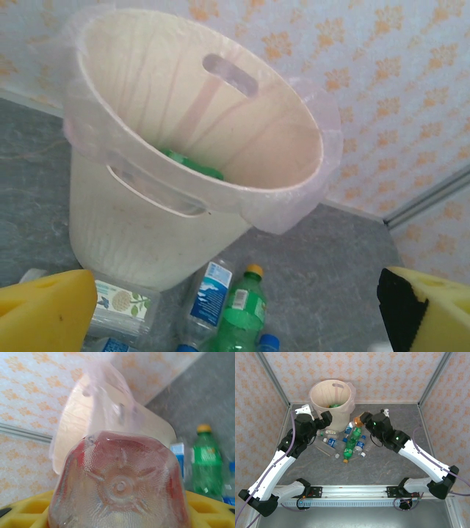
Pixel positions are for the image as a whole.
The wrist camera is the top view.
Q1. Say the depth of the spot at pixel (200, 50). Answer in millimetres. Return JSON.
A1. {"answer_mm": 389}

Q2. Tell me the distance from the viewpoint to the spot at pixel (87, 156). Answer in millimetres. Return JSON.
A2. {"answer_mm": 238}

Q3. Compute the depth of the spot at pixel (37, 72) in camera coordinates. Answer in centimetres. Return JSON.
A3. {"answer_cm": 52.5}

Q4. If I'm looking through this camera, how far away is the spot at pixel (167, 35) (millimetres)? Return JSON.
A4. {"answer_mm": 358}

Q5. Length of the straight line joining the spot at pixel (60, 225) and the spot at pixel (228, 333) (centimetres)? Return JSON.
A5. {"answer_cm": 29.1}

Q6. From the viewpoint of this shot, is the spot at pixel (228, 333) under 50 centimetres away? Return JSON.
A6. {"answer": true}

